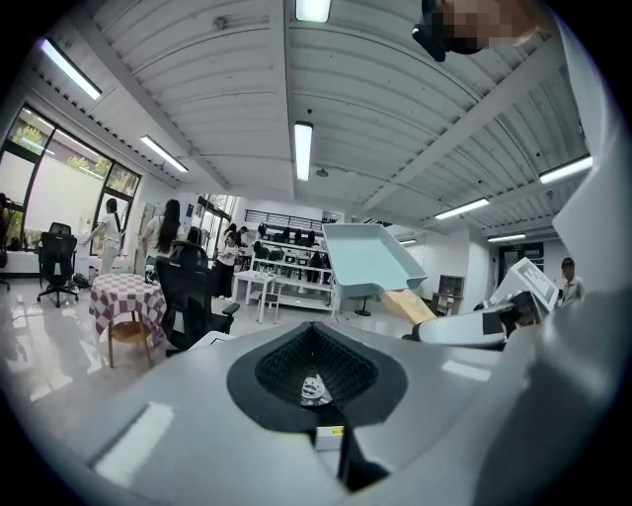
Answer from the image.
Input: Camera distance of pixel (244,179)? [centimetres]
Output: 322.4 centimetres
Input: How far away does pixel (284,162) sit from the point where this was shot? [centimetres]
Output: 233.2 centimetres
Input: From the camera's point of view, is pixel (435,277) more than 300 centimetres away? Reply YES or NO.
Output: YES
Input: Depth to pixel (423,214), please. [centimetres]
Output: 364.5 centimetres
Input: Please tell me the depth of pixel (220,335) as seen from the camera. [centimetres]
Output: 52.2 centimetres
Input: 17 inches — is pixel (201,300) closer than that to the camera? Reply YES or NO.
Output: NO
